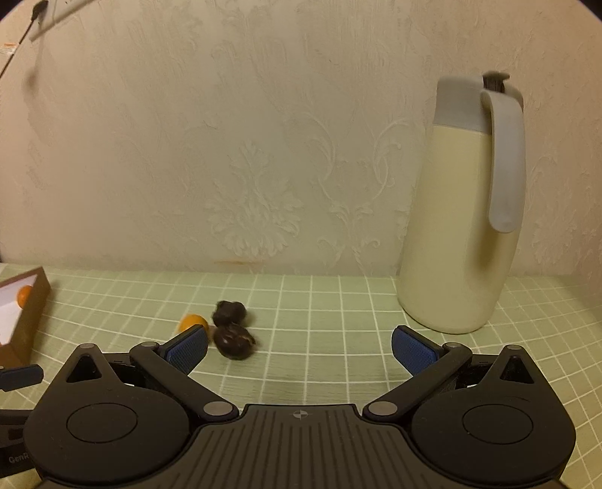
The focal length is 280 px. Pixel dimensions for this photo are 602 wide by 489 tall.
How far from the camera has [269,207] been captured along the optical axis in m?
0.372

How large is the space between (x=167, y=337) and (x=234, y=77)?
1.048ft

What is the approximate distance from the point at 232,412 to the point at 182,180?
364mm

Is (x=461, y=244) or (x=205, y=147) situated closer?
(x=461, y=244)

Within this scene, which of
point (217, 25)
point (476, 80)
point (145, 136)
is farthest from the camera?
point (145, 136)

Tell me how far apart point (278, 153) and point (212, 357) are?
251mm

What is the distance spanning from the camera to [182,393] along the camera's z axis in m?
0.062

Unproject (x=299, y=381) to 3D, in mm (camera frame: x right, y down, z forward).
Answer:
(0, 110, 239)

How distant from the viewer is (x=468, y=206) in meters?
0.211

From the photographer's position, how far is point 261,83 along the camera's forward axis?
0.291 meters

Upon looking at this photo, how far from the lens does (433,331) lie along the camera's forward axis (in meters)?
0.286

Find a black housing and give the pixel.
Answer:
(15,457)

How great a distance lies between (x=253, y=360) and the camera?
261 millimetres

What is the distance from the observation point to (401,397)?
6.2 cm

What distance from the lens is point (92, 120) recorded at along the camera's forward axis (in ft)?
1.005

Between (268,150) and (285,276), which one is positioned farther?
(285,276)

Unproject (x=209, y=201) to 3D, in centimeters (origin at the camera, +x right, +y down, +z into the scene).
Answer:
(-12.5, -8.2, 37.0)

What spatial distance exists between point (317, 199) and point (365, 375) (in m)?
0.226
